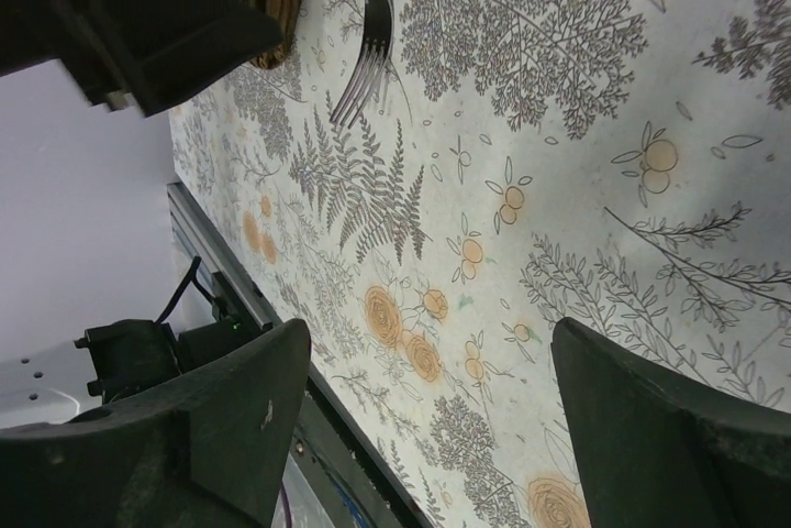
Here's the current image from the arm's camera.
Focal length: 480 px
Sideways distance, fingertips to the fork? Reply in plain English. Relative to the jaws, the side-to-side position of the fork is 4.7 centimetres left.
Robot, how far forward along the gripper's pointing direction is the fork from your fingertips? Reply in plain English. To be level with the fork, the gripper must still advance 16.1 centimetres.
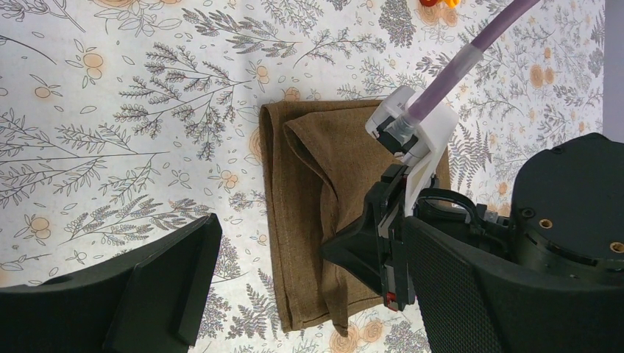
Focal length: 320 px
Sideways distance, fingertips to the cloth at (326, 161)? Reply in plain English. Relative to the jaws, the side-to-side position of the cloth at (326, 161) is 1.5 centimetres right.
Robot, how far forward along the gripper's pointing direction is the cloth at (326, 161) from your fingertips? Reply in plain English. To be level with the cloth at (326, 161), the gripper must still advance 14.0 centimetres.
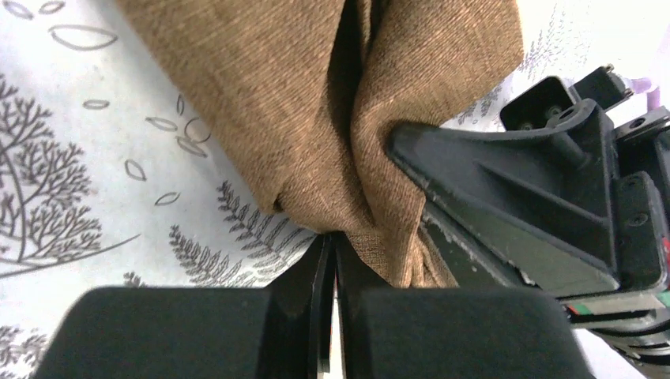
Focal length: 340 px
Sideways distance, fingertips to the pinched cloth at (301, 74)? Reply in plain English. Relative to the jaws, the side-to-side position of the pinched cloth is 0.7 centimetres left.
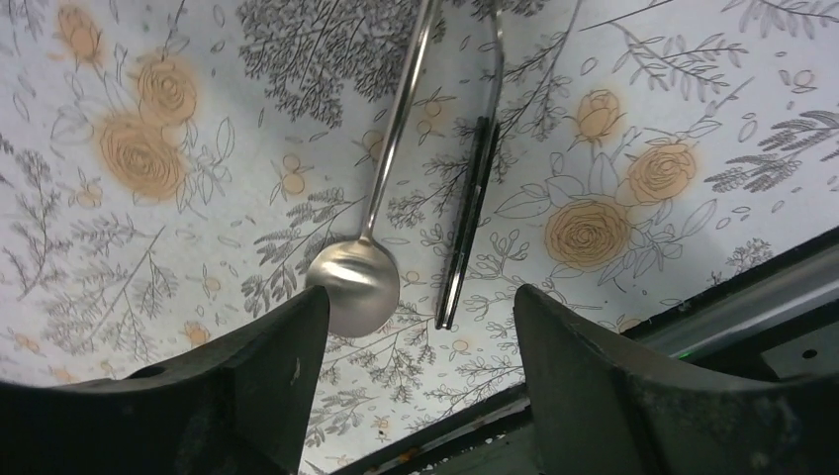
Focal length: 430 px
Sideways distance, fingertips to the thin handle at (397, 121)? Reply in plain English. Relative to the jaws, the side-to-side position of the thin handle at (397, 121) is 1.0 centimetres left.
